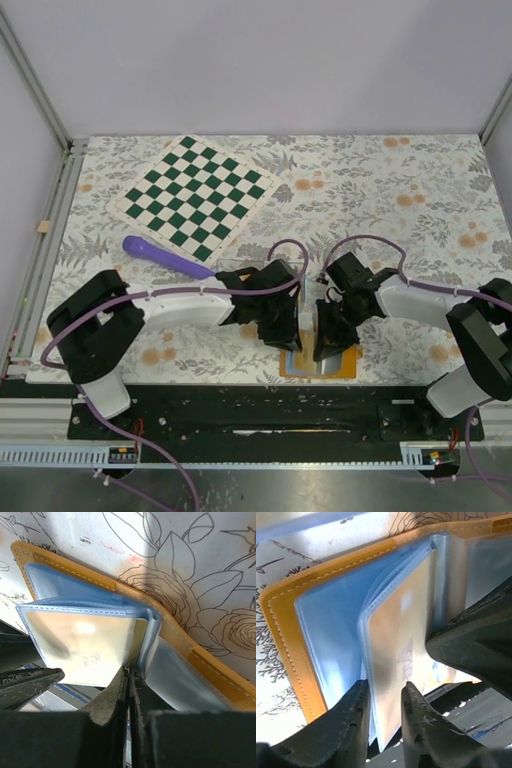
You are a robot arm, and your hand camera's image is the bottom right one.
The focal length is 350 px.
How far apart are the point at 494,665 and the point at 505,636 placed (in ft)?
0.061

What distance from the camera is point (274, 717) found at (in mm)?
165

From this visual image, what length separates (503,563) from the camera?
0.509 ft

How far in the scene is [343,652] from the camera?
0.147m

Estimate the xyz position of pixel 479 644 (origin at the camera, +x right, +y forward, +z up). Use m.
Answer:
(0.040, 0.144, -0.002)

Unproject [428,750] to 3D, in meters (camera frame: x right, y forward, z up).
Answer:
(0.010, 0.074, -0.024)

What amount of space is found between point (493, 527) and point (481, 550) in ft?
0.035

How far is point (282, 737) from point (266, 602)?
0.083 m

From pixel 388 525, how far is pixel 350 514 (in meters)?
0.017

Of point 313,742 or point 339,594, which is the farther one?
point 339,594

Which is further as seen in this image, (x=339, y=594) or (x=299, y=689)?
(x=299, y=689)

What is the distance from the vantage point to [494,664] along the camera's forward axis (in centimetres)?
14.8

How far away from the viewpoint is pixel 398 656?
158mm

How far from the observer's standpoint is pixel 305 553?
126 millimetres

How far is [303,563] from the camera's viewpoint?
5.03 inches

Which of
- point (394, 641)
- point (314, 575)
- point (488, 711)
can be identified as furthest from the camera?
point (488, 711)

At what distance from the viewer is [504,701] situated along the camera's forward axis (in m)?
0.282

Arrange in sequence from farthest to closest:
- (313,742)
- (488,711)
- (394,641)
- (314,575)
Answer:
(488,711) → (394,641) → (314,575) → (313,742)

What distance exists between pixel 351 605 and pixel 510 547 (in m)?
0.074

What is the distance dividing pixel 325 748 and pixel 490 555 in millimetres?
113

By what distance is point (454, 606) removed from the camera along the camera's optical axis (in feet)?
0.546

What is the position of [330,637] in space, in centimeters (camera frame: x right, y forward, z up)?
(-2.2, 14.0, 0.1)
